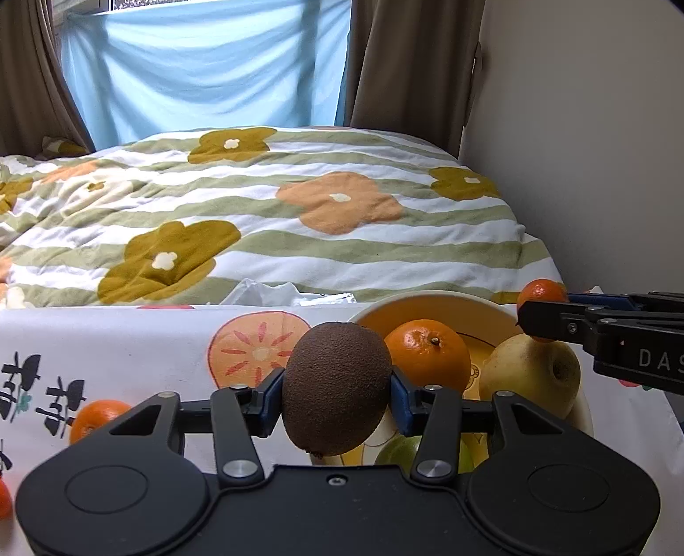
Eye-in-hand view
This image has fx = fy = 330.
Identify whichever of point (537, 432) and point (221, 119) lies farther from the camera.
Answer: point (221, 119)
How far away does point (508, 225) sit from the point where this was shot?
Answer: 0.705m
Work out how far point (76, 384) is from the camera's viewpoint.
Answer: 0.184m
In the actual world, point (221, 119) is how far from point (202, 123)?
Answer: 0.090m
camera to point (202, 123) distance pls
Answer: 1.252m
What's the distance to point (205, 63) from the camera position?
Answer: 1.083m
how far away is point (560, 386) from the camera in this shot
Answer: 0.159m
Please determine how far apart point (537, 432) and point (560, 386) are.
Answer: 0.112m
